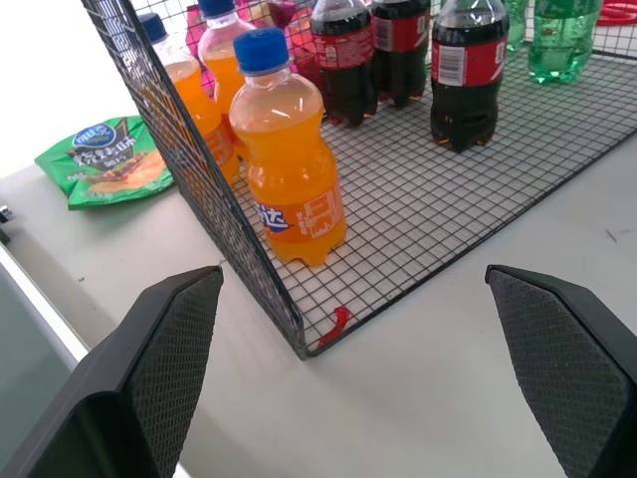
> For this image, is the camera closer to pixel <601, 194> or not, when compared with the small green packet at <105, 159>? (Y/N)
Y.
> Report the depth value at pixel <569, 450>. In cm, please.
7.1 centimetres.
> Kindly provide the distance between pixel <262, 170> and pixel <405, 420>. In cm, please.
approx 17.1 centimetres
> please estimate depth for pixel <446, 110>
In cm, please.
Estimated at 35.1 centimetres.
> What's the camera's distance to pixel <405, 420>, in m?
I'd say 0.208 metres.
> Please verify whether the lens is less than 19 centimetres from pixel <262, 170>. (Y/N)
N.
